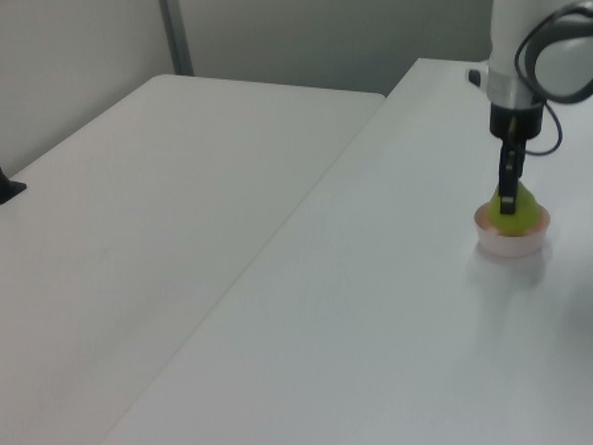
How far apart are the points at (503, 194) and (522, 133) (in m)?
0.093
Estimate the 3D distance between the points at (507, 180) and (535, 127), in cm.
8.3
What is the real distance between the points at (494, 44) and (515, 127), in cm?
11.9
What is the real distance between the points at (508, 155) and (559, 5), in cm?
21.8
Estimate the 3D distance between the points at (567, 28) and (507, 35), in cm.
12.2
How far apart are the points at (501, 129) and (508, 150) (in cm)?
3.3
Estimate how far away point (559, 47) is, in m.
0.942
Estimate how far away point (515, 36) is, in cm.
104.4
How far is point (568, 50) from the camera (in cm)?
93.9
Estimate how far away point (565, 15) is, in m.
0.980
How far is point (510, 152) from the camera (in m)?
1.155
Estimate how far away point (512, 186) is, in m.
1.156
